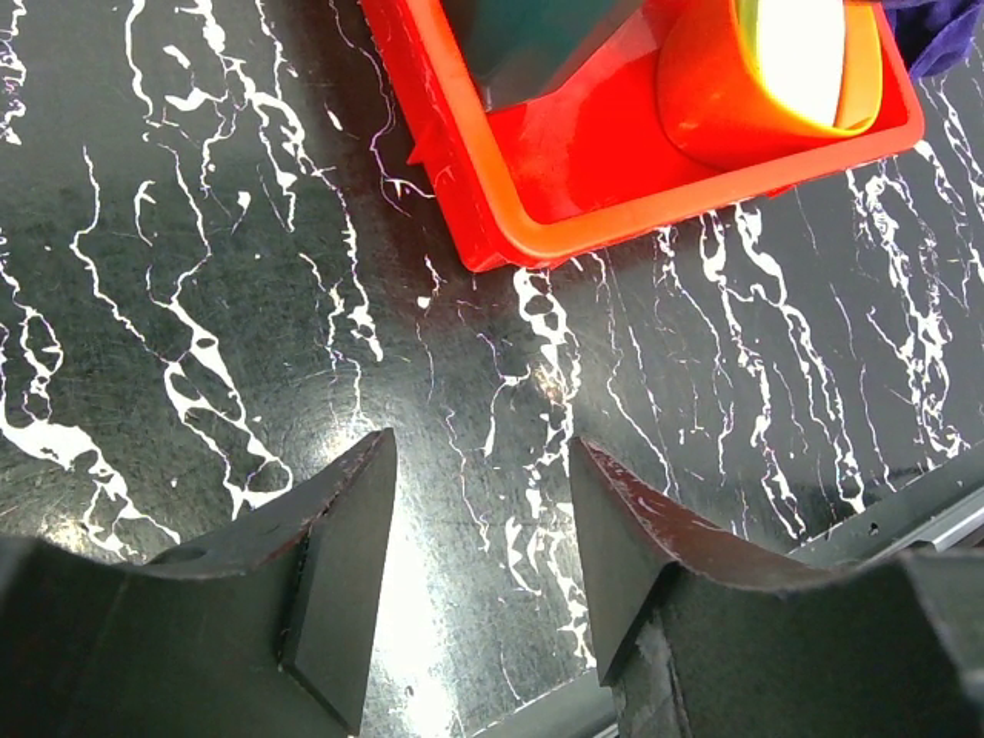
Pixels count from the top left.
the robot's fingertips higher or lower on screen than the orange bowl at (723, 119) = lower
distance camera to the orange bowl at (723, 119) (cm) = 31.7
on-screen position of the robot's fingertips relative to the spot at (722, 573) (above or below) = above
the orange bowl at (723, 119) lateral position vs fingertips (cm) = right by 12.3
